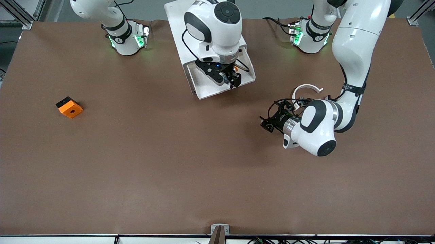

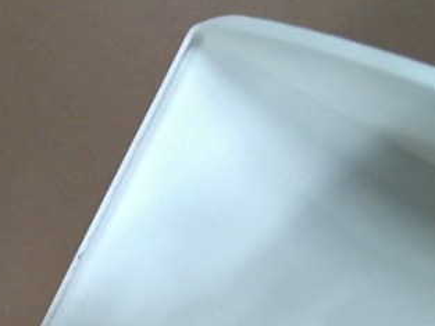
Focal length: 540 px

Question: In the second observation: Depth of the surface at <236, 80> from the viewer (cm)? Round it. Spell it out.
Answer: Eighteen centimetres.

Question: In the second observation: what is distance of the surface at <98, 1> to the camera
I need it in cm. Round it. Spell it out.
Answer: Thirty-eight centimetres.

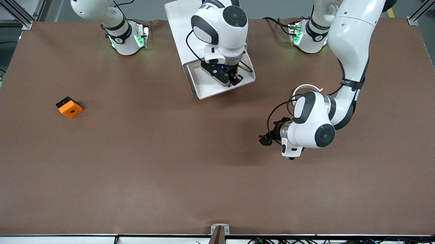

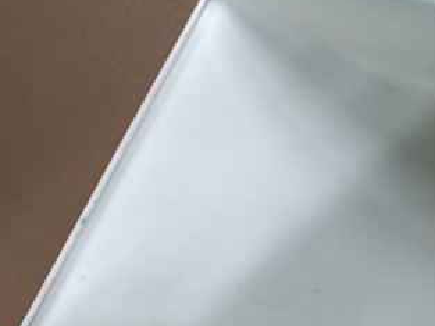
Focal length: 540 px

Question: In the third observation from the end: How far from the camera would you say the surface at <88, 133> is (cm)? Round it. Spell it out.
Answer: Thirty-seven centimetres.

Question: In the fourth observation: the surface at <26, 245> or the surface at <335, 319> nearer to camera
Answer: The surface at <335, 319>.

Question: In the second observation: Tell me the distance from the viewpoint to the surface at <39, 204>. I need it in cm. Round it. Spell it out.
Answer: Thirty-six centimetres.

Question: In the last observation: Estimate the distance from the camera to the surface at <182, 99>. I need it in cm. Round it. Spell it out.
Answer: Sixteen centimetres.

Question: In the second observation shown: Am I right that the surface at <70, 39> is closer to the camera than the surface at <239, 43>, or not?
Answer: Nope.

